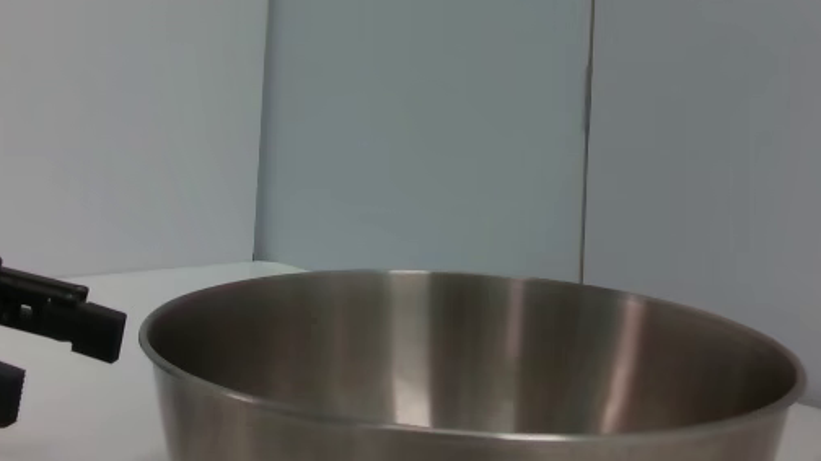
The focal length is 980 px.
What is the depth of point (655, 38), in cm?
67.7
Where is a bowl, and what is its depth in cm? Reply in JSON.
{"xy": [471, 448], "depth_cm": 24.7}
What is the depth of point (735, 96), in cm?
63.2
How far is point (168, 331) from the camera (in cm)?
36.2
